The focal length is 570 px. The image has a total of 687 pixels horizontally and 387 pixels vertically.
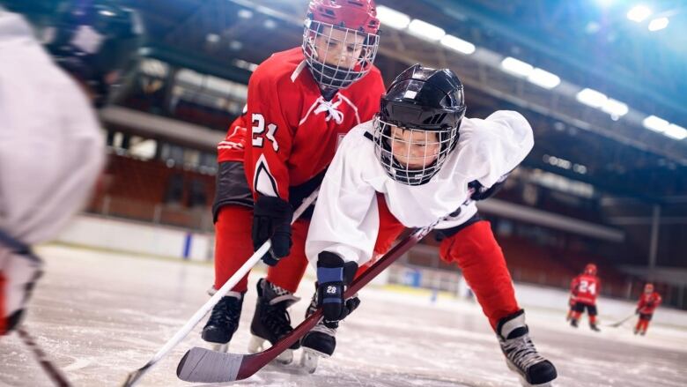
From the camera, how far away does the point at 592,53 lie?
8562mm

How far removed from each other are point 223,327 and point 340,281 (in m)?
0.40

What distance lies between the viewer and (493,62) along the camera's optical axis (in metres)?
9.88

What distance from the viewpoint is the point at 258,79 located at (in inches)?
64.6

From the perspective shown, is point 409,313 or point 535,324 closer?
point 409,313

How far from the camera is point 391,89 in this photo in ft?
4.77

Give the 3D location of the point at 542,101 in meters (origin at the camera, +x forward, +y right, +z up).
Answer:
(10.73, 3.77, 1.73)

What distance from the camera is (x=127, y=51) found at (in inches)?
32.6

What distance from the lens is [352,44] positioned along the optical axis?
5.22 feet

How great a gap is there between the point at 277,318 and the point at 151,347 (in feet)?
1.24

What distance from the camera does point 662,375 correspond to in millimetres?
2521

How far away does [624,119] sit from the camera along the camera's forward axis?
472 inches

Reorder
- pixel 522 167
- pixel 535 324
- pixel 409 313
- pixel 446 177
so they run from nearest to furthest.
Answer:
pixel 446 177 → pixel 409 313 → pixel 535 324 → pixel 522 167

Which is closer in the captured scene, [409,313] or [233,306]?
[233,306]

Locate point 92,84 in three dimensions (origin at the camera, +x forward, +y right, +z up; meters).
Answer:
(0.80, -0.35, 0.15)

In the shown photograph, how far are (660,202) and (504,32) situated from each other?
11.8m

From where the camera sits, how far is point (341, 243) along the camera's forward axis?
59.2 inches

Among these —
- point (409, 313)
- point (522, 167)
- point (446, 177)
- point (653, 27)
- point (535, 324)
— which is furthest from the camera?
point (522, 167)

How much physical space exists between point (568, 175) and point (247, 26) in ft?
32.6

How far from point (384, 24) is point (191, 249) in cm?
491

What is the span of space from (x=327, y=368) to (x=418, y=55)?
26.9ft

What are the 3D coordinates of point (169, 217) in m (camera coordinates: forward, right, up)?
(9.84, -3.01, -0.41)

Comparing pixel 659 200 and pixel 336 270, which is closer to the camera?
pixel 336 270
